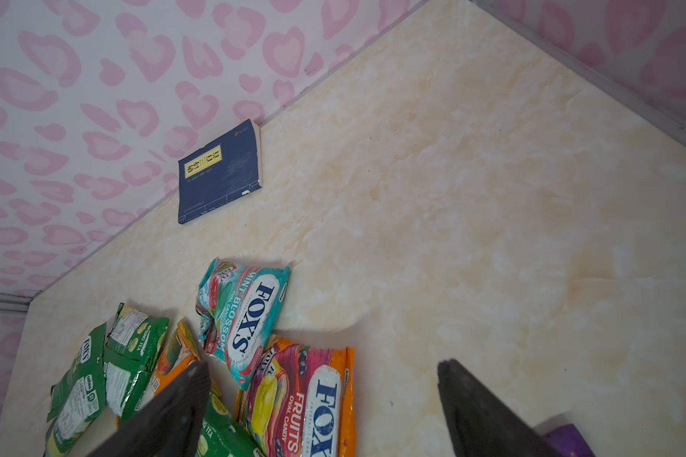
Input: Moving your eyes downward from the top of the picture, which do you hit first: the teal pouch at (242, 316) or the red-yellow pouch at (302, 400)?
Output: The teal pouch
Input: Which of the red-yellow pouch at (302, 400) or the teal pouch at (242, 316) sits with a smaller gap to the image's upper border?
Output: The teal pouch
